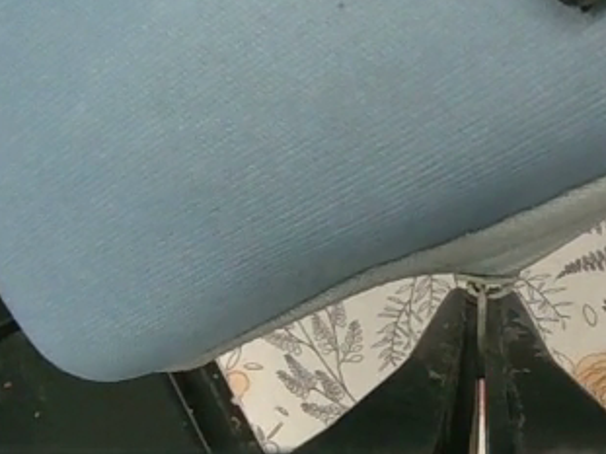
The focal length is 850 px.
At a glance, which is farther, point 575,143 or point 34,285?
point 34,285

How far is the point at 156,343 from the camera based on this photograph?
11.8 centimetres

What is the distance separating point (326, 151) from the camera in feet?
0.311

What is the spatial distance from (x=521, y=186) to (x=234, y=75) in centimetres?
3.4

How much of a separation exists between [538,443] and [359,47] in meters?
0.044

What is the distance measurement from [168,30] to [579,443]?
6.4 cm

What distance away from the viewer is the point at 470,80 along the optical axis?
8.4 cm

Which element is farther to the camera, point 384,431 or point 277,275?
point 277,275

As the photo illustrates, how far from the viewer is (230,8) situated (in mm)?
96

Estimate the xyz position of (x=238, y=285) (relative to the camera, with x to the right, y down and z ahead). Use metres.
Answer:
(-0.007, 0.007, 0.108)

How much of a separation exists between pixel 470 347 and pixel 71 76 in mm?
60

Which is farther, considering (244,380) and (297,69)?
(244,380)

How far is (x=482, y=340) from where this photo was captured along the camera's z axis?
0.113 meters

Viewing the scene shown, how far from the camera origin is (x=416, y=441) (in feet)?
0.266

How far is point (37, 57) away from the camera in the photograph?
11.2 cm

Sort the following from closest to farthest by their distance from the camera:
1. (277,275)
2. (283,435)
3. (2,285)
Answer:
(277,275)
(2,285)
(283,435)

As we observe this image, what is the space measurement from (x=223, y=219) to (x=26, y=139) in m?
0.030

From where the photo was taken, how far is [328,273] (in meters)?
0.105

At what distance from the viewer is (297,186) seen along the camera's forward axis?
98mm

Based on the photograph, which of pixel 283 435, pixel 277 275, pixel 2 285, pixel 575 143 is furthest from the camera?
pixel 283 435

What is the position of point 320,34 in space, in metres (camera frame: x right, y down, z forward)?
(0.002, -0.021, 0.091)

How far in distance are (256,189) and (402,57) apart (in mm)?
24

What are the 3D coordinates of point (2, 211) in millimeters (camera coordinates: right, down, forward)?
(-38, -2, 122)
